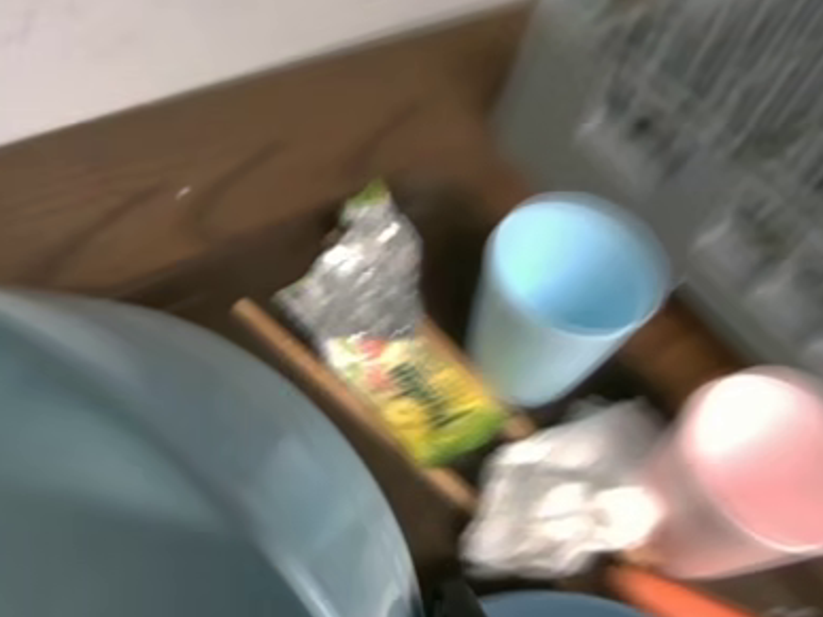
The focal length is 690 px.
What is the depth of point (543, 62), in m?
0.405
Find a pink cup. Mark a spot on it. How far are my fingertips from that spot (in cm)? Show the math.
Where the fingertips would meet: pixel (412, 615), depth ≈ 9.5 cm
Pink cup: pixel (766, 475), depth ≈ 26.9 cm
Forward = object depth − fingertip depth = 26.9 − 9.5 = 17.4 cm
Right of the fingertips ≈ 13.7 cm
Down from the fingertips ≈ 0.7 cm
Total distance = √(forward² + right² + down²) = √(17.4² + 13.7² + 0.7²) = 22.2 cm
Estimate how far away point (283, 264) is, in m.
0.380
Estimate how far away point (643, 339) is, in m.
0.397
